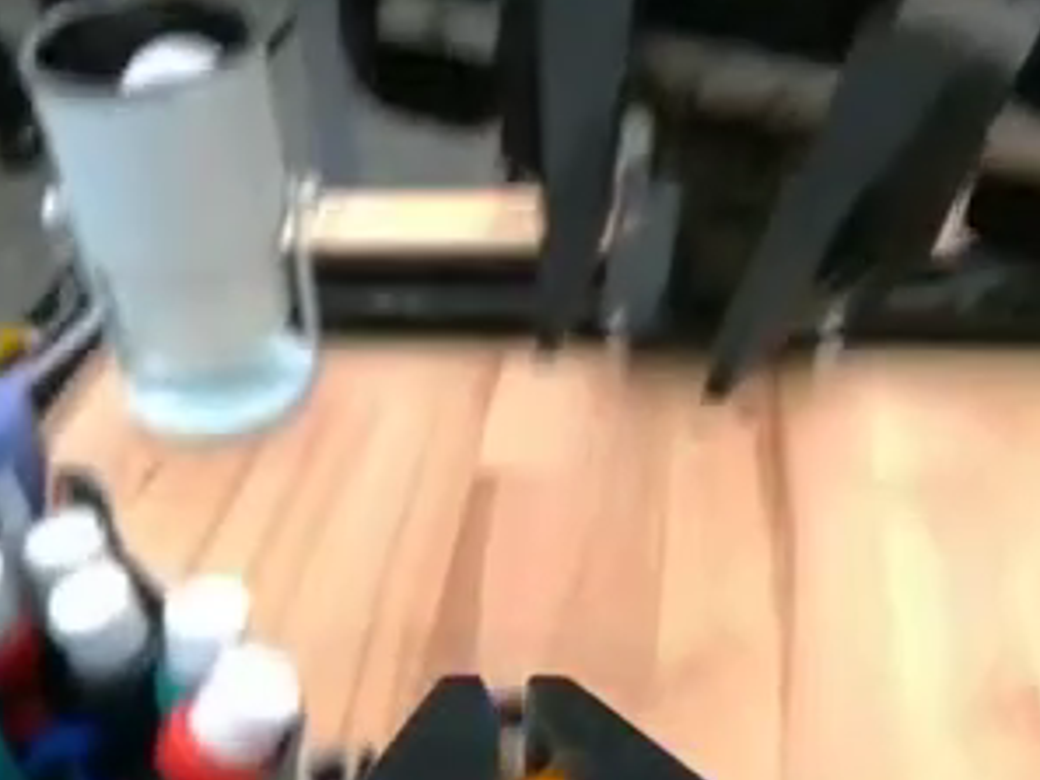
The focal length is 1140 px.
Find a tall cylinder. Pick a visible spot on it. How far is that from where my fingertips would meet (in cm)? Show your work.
Where the fingertips would meet: at (510, 739), depth ≈ 11.0 cm
Tall cylinder: at (180, 187), depth ≈ 50.1 cm
Ahead = object depth − fingertip depth = 50.1 − 11.0 = 39.1 cm
Right of the fingertips ≈ -11.0 cm
Down from the fingertips ≈ -17.6 cm
Total distance = √(ahead² + right² + down²) = √(39.1² + (-11.0)² + (-17.6)²) = 44.3 cm
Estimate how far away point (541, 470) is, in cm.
54.9
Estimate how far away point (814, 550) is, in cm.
48.6
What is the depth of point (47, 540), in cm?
38.4
